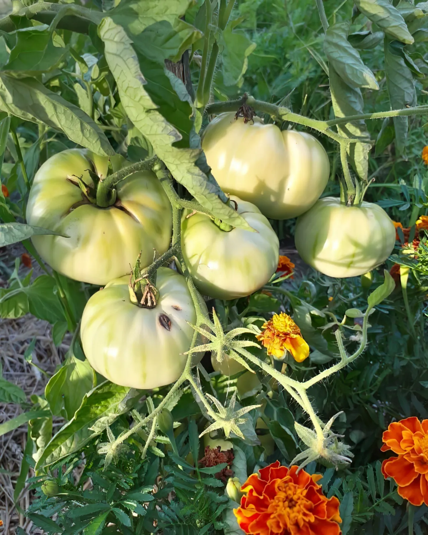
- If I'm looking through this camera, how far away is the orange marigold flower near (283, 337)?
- Roughly 0.434 meters.
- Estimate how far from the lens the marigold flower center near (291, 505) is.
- Roughly 0.365 meters.
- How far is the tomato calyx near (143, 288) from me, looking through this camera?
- Roughly 0.403 meters.
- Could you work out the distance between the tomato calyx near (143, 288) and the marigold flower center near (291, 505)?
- Roughly 0.158 meters.
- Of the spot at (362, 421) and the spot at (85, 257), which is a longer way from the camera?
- The spot at (362, 421).
